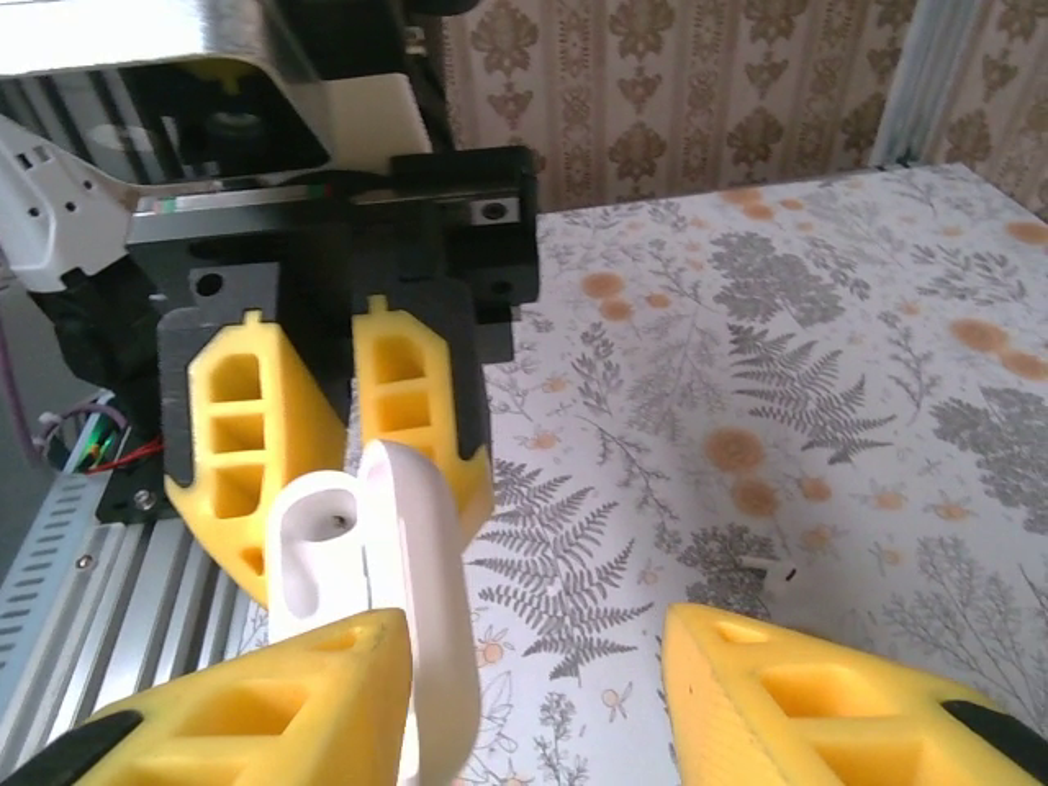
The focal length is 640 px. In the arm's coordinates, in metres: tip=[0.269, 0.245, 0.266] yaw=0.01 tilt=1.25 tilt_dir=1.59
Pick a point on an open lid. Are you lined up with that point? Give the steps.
Open lid: at (418, 623)
Spot straight below the gripper: below the picture
Offset right in the picture: about -0.019 m
Offset up in the picture: about 0.005 m
Picture right, in the arm's axes = (cos(yaw), sin(yaw)) = (cos(0.01), sin(0.01)) = (1.000, 0.010)
Picture up, in the arm's axes = (-sin(yaw), cos(yaw)) = (-0.010, 1.000)
Move = offset right * picture right + offset up * picture up = -0.019 * (1.000, 0.010) + 0.005 * (-0.010, 1.000) = (-0.019, 0.005) m
New position = tip + move = (0.269, 0.245) + (-0.019, 0.005) = (0.250, 0.250) m
Length of the move = sqrt((-0.019)^2 + 0.005^2) = 0.01965 m
Lined up (within 0.02 m)? 0.01965 < 0.02, so yes
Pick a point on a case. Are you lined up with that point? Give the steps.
Case: at (320, 541)
Spot straight below the gripper: below the picture
Offset right in the picture: about -0.044 m
Offset up in the picture: about 0.029 m
Picture right, in the arm's axes = (cos(yaw), sin(yaw)) = (cos(0.01), sin(0.01)) = (1.000, 0.010)
Picture up, in the arm's axes = (-sin(yaw), cos(yaw)) = (-0.010, 1.000)
Move = offset right * picture right + offset up * picture up = -0.044 * (1.000, 0.010) + 0.029 * (-0.010, 1.000) = (-0.044, 0.029) m
New position = tip + move = (0.269, 0.245) + (-0.044, 0.029) = (0.225, 0.274) m
Length of the move = sqrt((-0.044)^2 + 0.029^2) = 0.053 m
Lined up (within 0.02 m)? 0.053 >= 0.02, so no
